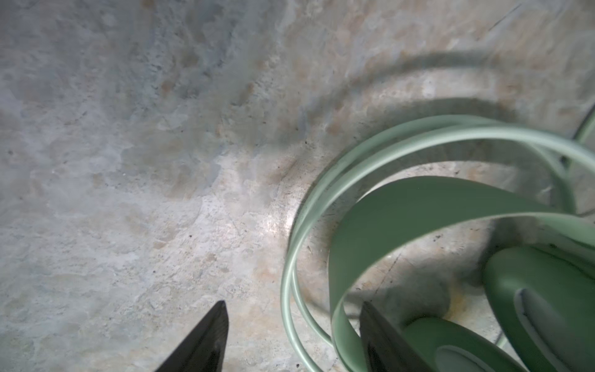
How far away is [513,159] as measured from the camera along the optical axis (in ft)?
0.439

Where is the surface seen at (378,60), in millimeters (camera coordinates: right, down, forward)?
(44, -63, 107)

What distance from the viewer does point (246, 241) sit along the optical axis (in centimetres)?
14.4

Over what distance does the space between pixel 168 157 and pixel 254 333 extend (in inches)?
5.97

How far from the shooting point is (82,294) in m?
0.152

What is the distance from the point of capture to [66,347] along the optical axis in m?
0.172

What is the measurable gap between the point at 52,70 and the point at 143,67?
4.2 centimetres

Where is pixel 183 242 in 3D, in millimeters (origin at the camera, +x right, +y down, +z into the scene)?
(-74, 32, 141)

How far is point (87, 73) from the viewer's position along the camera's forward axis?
10.0cm

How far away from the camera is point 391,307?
0.180 m

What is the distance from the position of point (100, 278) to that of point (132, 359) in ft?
0.292

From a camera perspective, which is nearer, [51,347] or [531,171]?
[531,171]

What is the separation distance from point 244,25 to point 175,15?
3.1 centimetres

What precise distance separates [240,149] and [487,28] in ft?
0.458

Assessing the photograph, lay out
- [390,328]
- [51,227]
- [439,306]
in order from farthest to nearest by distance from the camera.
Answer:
[439,306], [51,227], [390,328]

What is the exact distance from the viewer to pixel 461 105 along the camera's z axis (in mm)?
118

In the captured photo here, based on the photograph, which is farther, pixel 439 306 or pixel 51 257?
pixel 439 306

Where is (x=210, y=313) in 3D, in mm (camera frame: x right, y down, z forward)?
(-31, 44, 80)

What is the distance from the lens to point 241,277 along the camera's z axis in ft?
0.511

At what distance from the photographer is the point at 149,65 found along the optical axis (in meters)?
0.101

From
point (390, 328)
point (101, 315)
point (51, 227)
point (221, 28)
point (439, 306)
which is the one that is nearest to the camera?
point (390, 328)

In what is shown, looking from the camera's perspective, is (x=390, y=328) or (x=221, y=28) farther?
(x=221, y=28)

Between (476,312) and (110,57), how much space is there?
0.318 meters
